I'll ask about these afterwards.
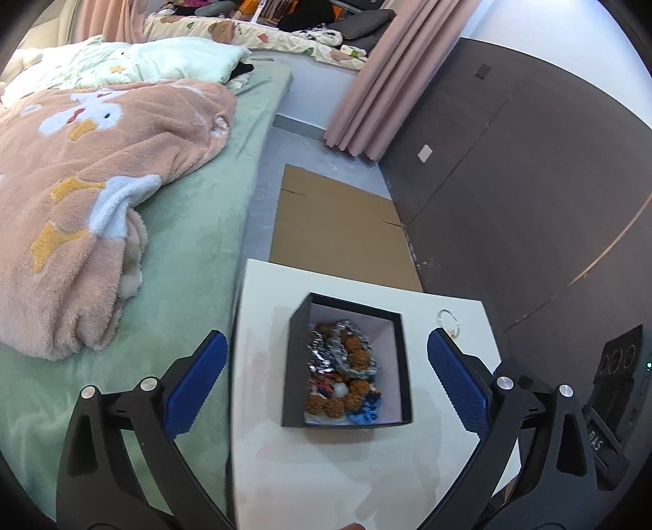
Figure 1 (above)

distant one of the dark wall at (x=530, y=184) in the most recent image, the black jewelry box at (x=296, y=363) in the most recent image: The dark wall.
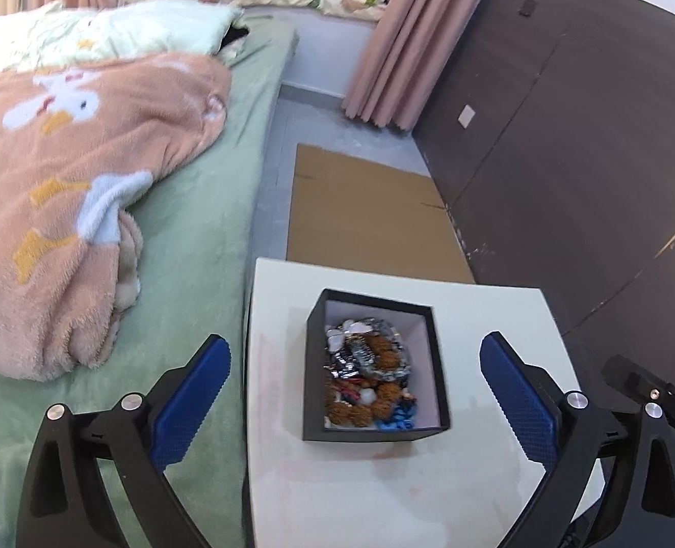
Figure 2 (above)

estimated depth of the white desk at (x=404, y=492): 22.5 cm.
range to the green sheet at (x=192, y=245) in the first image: 26.8 cm.
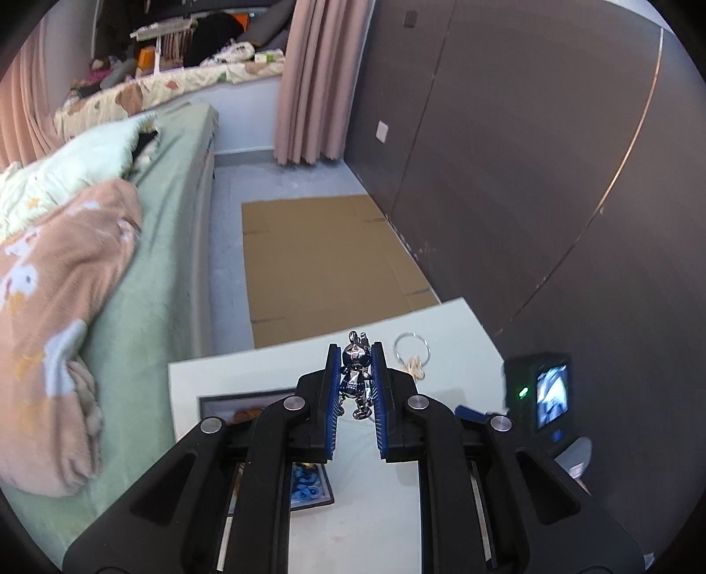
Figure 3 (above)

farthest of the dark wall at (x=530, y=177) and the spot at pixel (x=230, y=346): The spot at pixel (x=230, y=346).
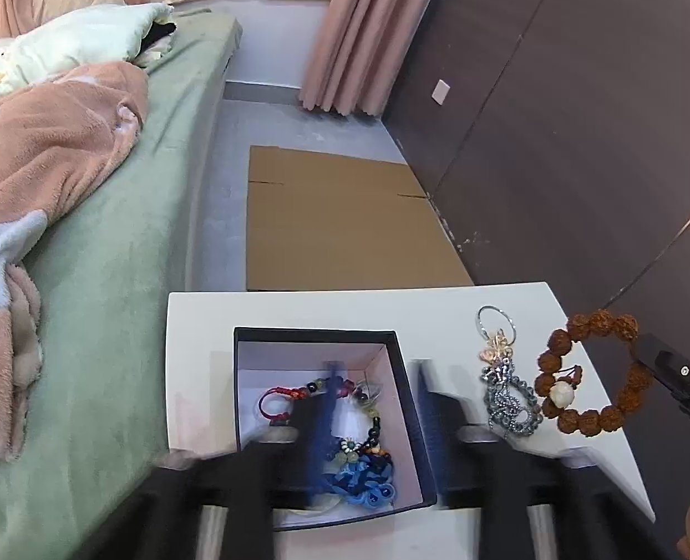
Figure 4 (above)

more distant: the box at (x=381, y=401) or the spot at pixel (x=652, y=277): The spot at pixel (x=652, y=277).
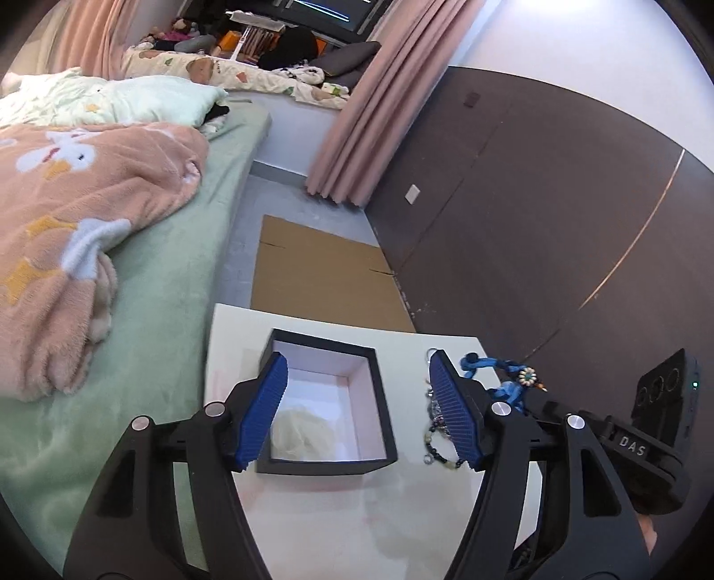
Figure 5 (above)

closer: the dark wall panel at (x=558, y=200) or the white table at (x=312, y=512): The white table.
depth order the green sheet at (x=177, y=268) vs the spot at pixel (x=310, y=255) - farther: The spot at pixel (x=310, y=255).
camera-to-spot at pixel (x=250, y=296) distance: 90.3 cm.
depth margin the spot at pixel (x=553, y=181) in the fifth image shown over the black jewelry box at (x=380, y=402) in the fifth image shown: 46.1 cm.
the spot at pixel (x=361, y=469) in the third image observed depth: 24.3 cm.
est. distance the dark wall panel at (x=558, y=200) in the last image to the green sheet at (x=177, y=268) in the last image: 98.7 cm.
